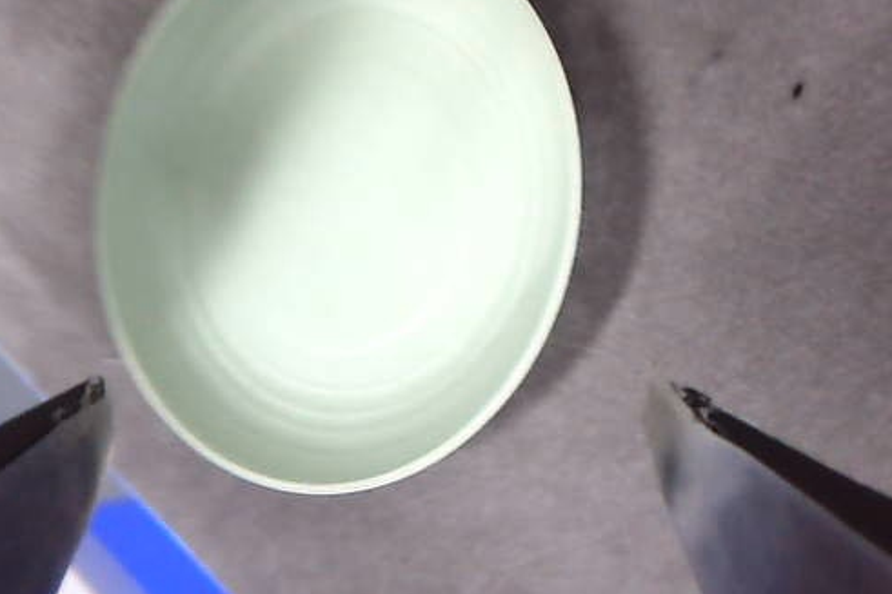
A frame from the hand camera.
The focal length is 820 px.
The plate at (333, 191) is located 168 millimeters from the end effector's fingertips.
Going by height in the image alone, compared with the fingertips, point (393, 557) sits lower.
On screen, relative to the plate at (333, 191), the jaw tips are lower.
